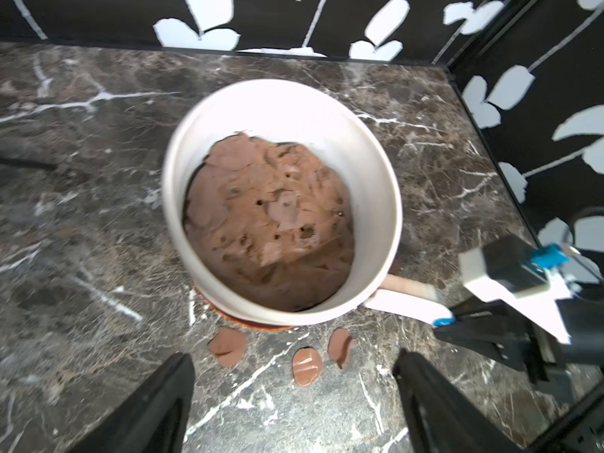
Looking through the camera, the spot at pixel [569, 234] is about 589 millimetres away.
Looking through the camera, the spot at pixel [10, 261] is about 262 millimetres away.
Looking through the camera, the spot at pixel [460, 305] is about 280 millimetres away.
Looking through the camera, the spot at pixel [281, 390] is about 313 millimetres away.
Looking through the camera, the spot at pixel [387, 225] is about 242 millimetres away.
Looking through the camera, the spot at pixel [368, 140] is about 259 millimetres away.
